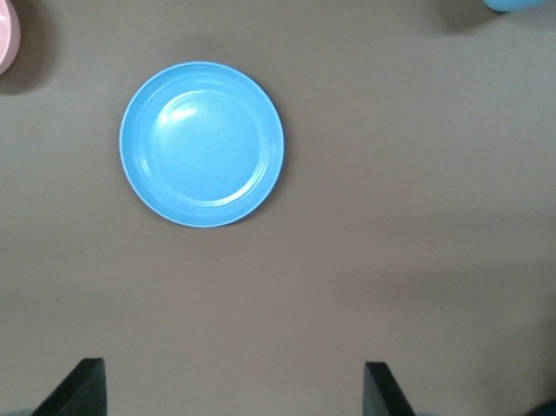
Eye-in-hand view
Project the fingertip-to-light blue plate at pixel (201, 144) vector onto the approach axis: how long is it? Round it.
40 cm
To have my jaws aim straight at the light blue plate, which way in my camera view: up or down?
up
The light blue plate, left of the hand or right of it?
left
